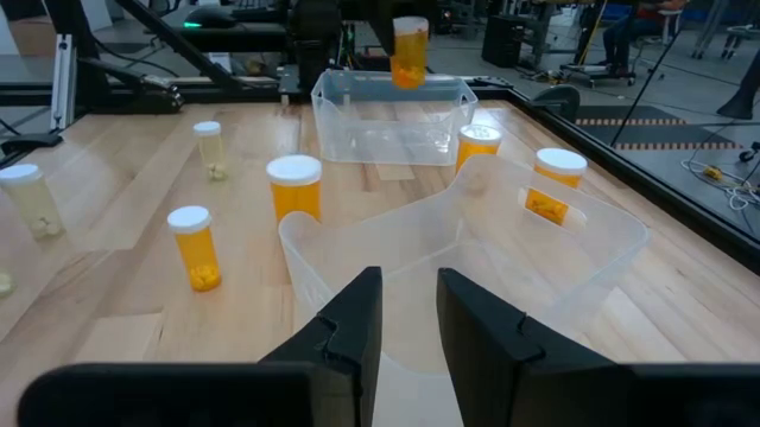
[request] Which answer, left or right, is the mistaken side of the gripper where the pale translucent white-capped bottle located at (207, 129) sits in the camera view?
[reply] right
[request] Which direction, left or right, do you sweep the white cap located at (293, 171) to get it farther from the gripper, as the camera sees it?
[reply] left
[request] If the image is split into two equal columns numbered 0 and 1 from the left, which holds the pale translucent white-capped bottle located at (207, 129), column 1 or column 0?
[reply] column 0
